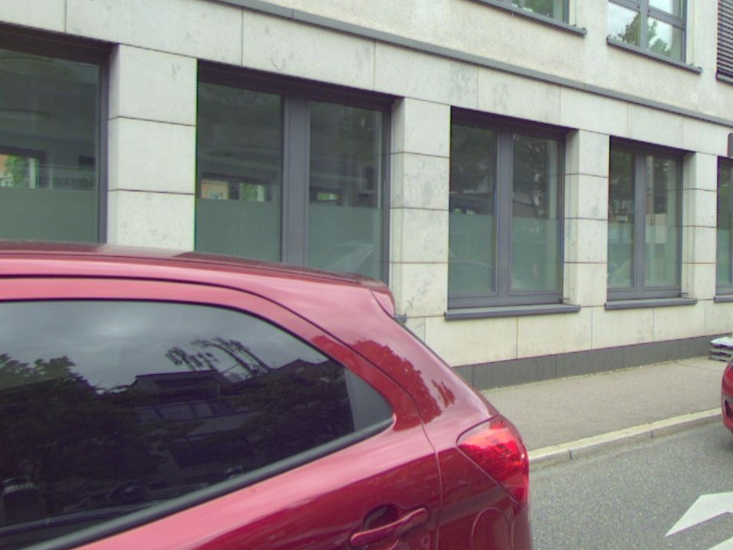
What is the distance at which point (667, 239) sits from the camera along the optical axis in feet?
34.5

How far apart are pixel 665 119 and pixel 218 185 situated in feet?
21.2

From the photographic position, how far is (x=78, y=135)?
566 cm

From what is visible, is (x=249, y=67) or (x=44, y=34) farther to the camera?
(x=249, y=67)

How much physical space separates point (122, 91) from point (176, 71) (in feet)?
1.48

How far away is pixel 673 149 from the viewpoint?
10.5 meters

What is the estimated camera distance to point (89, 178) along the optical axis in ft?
18.7

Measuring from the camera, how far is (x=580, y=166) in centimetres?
893

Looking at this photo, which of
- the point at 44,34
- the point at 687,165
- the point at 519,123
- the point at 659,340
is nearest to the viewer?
the point at 44,34

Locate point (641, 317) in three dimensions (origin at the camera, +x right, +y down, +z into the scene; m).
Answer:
(3.49, 0.51, 9.76)

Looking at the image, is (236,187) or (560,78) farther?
(560,78)

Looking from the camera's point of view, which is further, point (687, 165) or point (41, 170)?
point (687, 165)

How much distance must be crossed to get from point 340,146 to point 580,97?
3744 millimetres

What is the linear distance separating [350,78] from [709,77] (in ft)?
20.8

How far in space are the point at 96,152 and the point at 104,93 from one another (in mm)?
416

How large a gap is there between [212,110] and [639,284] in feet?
19.1

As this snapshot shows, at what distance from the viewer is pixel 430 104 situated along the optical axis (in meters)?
7.42

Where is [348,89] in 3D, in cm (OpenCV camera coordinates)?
(-15, -161, 698)

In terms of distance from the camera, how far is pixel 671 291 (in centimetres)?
1063

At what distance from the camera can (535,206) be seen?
872 cm

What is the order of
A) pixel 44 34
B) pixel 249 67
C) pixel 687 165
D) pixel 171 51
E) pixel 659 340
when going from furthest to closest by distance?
1. pixel 687 165
2. pixel 659 340
3. pixel 249 67
4. pixel 171 51
5. pixel 44 34

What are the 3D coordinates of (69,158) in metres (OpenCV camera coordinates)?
(-2.09, -0.80, 5.58)

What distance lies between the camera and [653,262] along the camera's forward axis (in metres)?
10.3
